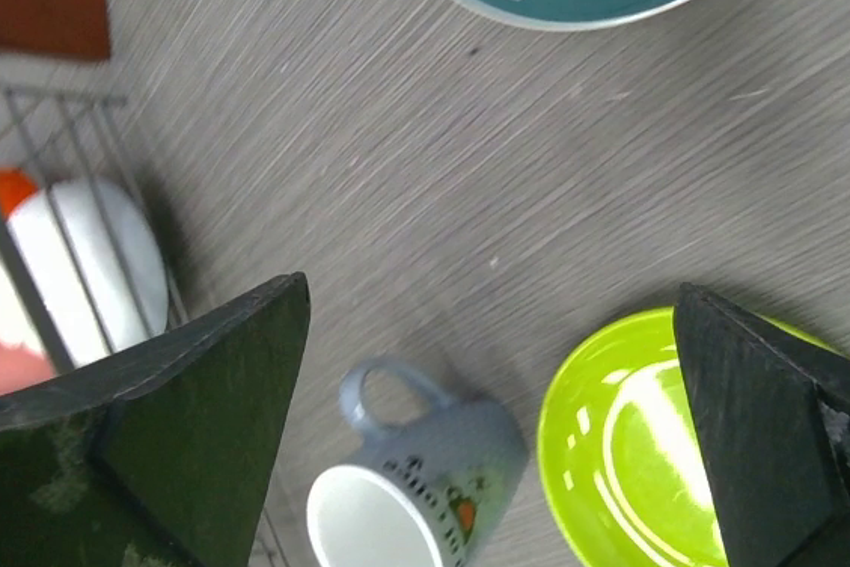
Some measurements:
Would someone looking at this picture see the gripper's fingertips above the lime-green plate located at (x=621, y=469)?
Yes.

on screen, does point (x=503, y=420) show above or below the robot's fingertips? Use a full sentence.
Point (x=503, y=420) appears below the robot's fingertips in the picture.

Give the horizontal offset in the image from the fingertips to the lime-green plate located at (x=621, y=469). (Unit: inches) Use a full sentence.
Taken left-right from the claw, the lime-green plate is located 2.2 in to the right.

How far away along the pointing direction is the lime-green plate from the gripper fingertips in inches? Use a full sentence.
Ignoring sideways offset, the lime-green plate is ahead of the fingertips along the gripper's axis by 0.6 in.

